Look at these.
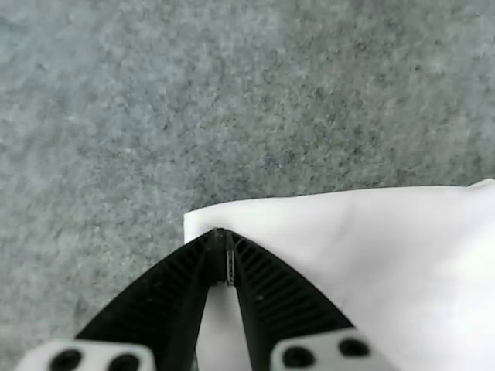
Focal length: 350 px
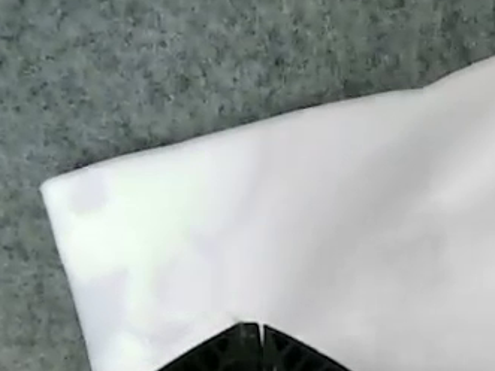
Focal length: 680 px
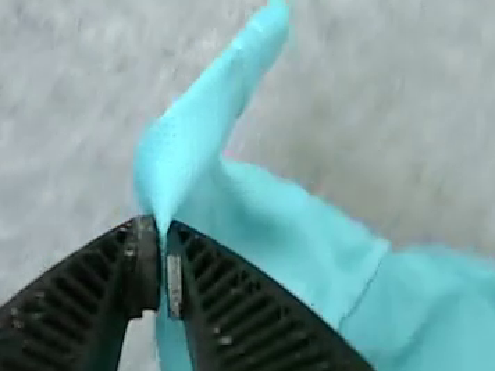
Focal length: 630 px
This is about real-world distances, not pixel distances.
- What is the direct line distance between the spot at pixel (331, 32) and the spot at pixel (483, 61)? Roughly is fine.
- 3 inches
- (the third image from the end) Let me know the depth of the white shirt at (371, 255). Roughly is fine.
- 5 inches
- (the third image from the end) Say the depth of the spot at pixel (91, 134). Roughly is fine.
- 5 inches
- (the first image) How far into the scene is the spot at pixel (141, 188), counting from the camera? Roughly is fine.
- 5 inches
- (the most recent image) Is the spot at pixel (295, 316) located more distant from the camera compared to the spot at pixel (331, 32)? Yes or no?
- No
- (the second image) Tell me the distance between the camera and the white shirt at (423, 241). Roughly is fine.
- 7 inches
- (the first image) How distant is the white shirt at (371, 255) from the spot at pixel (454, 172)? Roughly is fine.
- 2 inches
